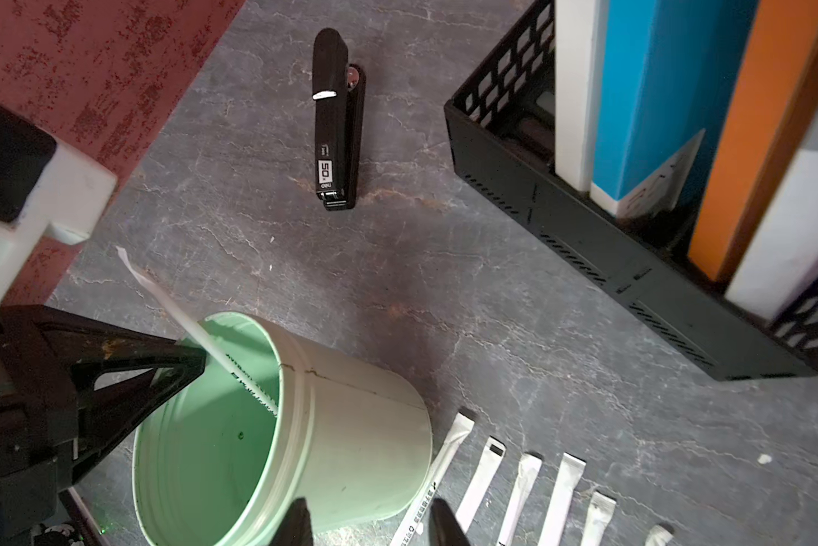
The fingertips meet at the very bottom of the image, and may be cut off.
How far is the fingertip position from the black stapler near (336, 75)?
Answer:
approx 0.358 m
